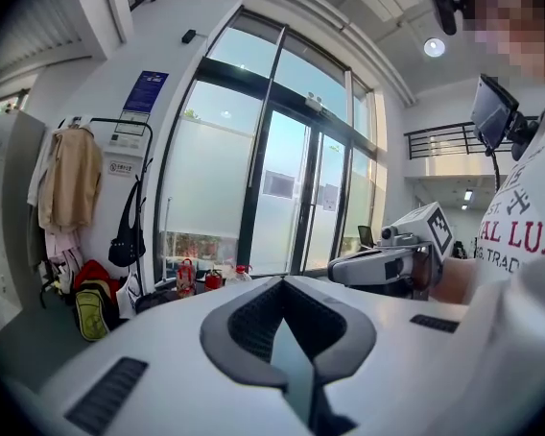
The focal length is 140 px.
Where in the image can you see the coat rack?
(116, 121)

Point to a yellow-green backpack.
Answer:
[91,312]

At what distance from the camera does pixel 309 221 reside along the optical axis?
2.080 m

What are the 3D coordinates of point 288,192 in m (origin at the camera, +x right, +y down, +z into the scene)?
(0.212, -0.343, 1.919)

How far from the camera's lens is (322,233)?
7.352ft

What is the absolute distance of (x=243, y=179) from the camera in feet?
5.550

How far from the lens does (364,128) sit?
2.435 m

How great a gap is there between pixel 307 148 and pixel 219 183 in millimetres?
1330

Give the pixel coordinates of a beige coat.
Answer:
[71,181]

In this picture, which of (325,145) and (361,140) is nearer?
(325,145)

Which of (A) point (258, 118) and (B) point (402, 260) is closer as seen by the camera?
(B) point (402, 260)

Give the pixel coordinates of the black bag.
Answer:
[129,245]

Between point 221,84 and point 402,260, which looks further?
point 221,84

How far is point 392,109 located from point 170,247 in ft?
17.823

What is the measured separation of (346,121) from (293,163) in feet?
5.218

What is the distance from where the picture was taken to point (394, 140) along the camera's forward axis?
2491mm

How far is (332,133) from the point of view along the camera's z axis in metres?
2.069

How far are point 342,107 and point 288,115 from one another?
1.381 metres

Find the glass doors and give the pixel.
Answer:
(290,202)

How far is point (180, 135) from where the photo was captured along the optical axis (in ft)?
4.365

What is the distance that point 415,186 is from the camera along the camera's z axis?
3.229 m

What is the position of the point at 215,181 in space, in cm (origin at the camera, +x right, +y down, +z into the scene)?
(-65.2, -40.2, 156.6)
